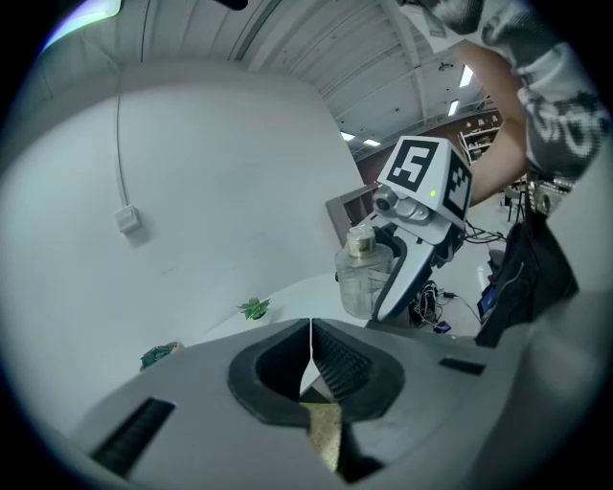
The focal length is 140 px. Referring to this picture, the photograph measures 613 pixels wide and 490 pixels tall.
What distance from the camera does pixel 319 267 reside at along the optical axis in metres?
1.01

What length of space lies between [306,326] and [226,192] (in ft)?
2.53

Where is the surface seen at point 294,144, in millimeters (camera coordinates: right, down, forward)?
(-104, -809, 1006)

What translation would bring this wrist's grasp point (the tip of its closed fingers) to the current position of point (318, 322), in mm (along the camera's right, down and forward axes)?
(0, 6, -7)

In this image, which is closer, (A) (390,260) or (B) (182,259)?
(A) (390,260)

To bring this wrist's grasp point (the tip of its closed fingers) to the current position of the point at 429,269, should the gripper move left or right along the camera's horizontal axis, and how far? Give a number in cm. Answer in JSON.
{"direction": "right", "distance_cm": 11.0}

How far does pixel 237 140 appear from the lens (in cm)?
70.6

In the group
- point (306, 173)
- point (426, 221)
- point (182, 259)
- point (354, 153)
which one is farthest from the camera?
point (354, 153)

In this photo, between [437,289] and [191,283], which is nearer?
[191,283]

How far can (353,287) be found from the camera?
14.5 centimetres

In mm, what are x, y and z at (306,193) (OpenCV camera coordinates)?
(-12, -380, 1023)

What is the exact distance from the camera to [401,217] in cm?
13.8

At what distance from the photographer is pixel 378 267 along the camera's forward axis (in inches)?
5.27

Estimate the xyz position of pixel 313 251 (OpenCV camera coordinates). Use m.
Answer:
(0.042, 0.041, 0.998)

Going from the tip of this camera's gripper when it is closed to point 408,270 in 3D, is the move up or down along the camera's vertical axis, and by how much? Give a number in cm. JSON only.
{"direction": "up", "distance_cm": 3.0}

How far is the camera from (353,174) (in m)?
1.58

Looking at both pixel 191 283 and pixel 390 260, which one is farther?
pixel 191 283

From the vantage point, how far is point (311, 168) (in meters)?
1.10

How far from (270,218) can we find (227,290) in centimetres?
45.0

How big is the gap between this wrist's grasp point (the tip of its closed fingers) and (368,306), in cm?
6.6

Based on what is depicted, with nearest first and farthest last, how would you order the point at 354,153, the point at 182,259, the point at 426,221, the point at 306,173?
1. the point at 426,221
2. the point at 182,259
3. the point at 306,173
4. the point at 354,153

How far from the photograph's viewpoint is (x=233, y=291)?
63.3cm

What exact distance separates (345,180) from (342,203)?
0.53 metres

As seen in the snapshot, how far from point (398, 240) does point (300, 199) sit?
90.8 centimetres

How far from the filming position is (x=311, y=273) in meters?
0.96

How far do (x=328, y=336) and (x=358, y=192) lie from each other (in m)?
1.41

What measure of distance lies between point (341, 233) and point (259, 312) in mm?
930
